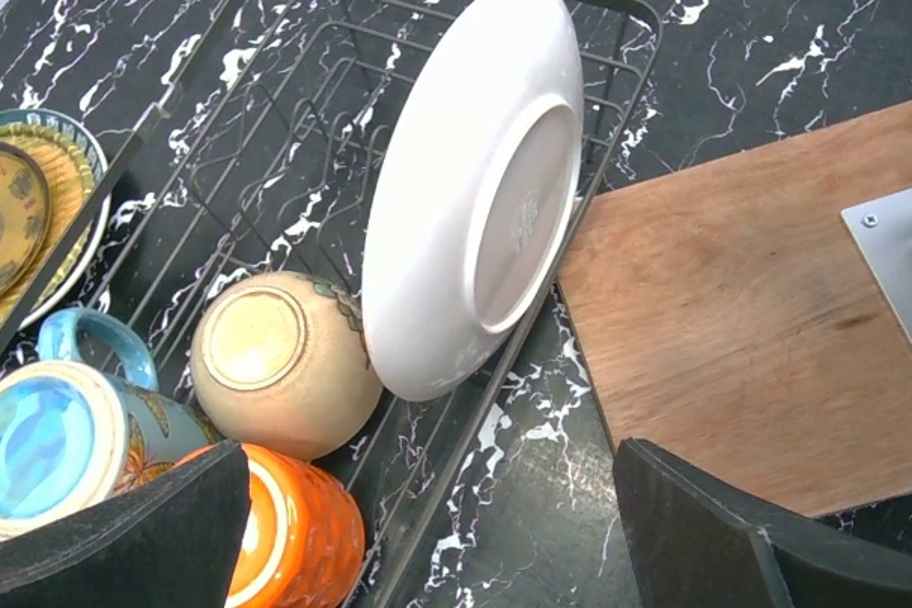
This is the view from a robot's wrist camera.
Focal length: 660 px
To bring the orange mug near (297, 572) within the gripper's grasp, should the gripper travel toward the camera image's left side? -> Yes.
To drag a cursor across this photo from the metal bracket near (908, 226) to the orange mug near (297, 572), which way would you move the mouse, right or left? -> Left.
To help a person at the camera spot the blue patterned mug near (76, 432), should I tell them it's right or left of the metal bracket? -> Left.
Suppose the image is mirrored so that its left and right trade places. Is the blue patterned mug near (76, 432) then on the right or left side? -> Right.
